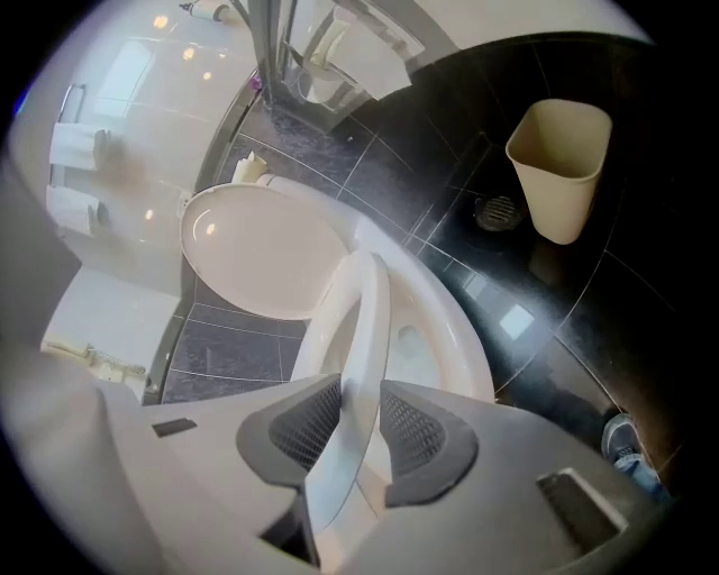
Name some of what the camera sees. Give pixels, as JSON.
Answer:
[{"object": "seat", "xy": [365, 326]}]

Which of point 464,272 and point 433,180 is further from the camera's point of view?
point 433,180

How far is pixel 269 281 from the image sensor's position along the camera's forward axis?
434 millimetres

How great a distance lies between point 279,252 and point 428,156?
2.349 ft

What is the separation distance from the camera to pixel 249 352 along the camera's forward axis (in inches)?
23.55

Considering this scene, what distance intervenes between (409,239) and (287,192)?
63.4 centimetres

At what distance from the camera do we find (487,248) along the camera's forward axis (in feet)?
1.676

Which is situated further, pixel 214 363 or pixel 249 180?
pixel 214 363

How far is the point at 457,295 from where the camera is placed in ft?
1.879

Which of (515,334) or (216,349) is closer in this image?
(515,334)

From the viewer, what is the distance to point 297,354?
73.4 centimetres

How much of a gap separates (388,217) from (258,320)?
0.778m

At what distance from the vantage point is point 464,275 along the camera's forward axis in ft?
1.852

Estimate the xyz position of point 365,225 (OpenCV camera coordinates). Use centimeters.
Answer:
(1.3, -18.7, 44.6)

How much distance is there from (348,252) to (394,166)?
45.7 cm

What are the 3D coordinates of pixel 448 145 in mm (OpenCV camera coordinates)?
(394, -663, 566)

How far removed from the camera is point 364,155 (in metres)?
0.517

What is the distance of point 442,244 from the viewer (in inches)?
26.15
